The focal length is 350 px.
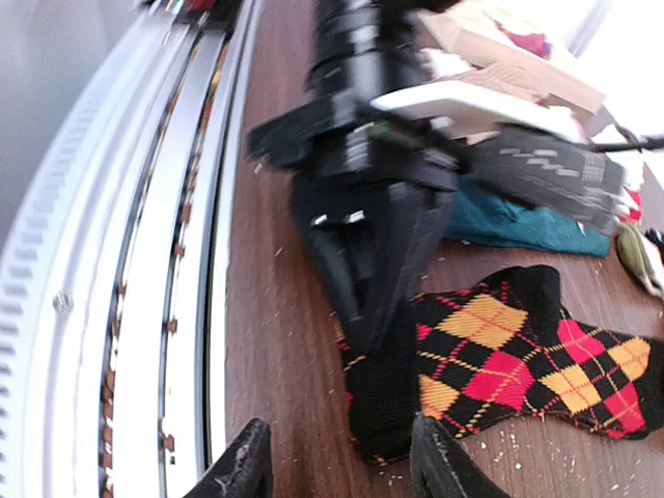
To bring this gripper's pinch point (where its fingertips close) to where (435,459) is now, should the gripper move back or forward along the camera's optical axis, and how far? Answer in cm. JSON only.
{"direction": "back", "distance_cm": 2.1}

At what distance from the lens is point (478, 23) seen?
1.351 ft

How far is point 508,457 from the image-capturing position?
0.157 metres

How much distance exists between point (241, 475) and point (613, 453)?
0.259 m

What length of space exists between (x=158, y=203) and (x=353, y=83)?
0.434ft

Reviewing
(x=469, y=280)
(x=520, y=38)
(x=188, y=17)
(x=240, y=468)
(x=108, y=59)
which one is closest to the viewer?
(x=240, y=468)

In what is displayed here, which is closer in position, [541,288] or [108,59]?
[541,288]

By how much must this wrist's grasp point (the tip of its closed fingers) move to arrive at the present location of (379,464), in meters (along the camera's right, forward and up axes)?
(0.018, 0.052, -0.048)

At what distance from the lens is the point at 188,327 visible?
0.523 ft

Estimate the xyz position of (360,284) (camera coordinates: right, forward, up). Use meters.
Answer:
(0.011, 0.169, -0.018)

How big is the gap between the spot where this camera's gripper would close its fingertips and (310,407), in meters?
0.066

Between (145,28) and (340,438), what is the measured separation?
415mm

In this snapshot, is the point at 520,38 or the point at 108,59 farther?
the point at 520,38

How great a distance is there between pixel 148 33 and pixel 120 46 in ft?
0.115

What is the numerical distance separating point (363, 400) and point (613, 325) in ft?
0.783

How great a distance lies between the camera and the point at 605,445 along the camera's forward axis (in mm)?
169

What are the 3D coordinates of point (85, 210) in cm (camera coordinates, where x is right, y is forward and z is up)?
(-15.0, 17.3, 2.2)

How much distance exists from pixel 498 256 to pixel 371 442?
159 mm

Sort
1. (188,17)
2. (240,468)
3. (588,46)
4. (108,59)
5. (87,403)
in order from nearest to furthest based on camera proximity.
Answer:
(240,468) < (87,403) < (108,59) < (188,17) < (588,46)

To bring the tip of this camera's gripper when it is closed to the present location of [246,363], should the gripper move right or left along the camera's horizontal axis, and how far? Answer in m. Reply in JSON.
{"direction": "left", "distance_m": 0.044}

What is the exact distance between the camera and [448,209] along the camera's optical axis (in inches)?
6.07

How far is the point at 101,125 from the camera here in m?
0.210

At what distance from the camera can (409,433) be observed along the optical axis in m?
0.132

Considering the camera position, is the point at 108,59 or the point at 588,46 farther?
the point at 588,46

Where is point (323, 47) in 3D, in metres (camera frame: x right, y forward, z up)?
(-0.006, 0.149, 0.094)

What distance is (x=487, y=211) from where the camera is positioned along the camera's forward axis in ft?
0.757

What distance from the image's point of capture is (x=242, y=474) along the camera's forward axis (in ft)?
0.218
